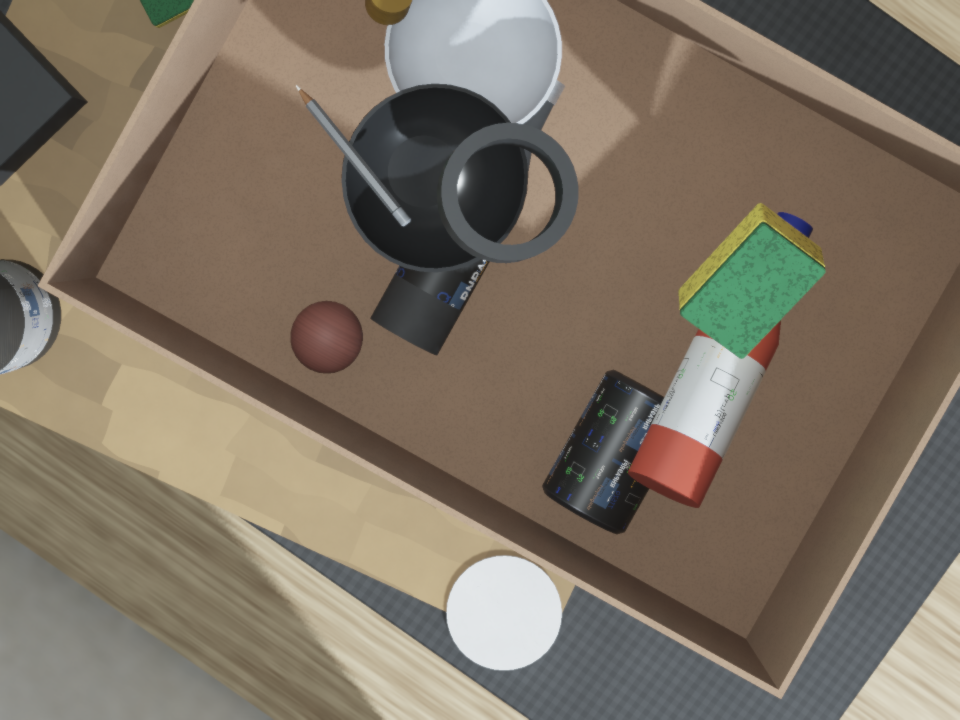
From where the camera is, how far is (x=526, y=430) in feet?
6.38

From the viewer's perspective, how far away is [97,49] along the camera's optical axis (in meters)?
1.93

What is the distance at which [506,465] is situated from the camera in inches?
76.62

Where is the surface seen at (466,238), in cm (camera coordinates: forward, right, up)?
(175.0, -1.0, 8.7)

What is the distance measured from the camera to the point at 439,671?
277.0 centimetres

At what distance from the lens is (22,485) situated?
2759 mm

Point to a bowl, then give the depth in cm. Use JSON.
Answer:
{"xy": [479, 50], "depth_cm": 189.6}

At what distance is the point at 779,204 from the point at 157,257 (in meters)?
0.49

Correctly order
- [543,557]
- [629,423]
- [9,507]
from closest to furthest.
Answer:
[543,557] → [629,423] → [9,507]

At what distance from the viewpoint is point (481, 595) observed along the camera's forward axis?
195.1 cm

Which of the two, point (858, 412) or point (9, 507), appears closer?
point (858, 412)

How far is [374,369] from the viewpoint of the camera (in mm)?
1942

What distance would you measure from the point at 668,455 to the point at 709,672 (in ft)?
0.77

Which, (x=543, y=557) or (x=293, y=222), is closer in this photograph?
(x=543, y=557)

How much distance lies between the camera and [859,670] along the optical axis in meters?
1.96

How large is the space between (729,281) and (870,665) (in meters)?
0.38

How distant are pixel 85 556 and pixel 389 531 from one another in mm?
897

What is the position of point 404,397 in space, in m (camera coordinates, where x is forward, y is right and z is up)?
(1.943, -0.060, -0.030)
